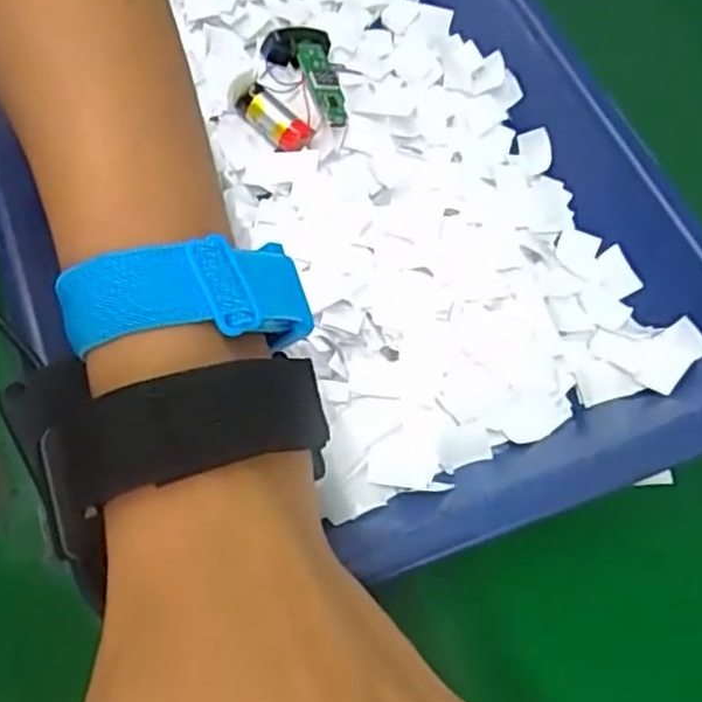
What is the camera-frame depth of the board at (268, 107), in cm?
33.2
